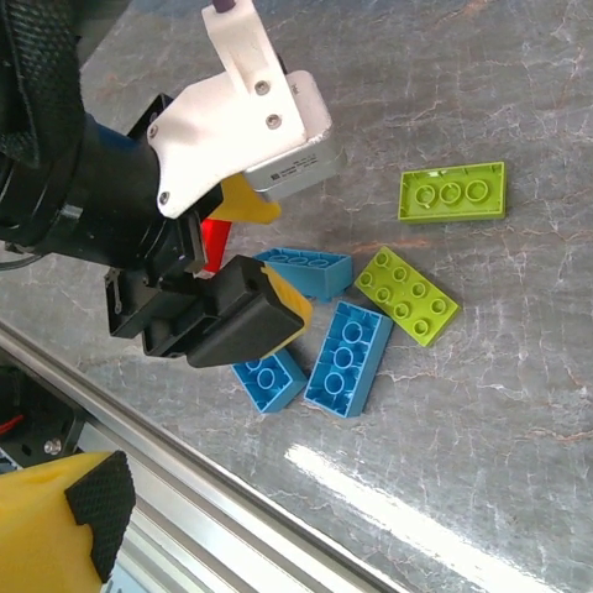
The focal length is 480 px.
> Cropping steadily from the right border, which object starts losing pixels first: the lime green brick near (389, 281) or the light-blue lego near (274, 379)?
the lime green brick
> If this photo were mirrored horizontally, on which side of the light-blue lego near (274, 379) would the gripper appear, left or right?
left
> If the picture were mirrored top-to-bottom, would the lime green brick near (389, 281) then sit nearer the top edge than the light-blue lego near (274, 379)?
no
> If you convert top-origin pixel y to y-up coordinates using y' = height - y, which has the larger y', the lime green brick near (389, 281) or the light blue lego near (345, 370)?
the lime green brick
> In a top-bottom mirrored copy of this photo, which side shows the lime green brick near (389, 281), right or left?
right
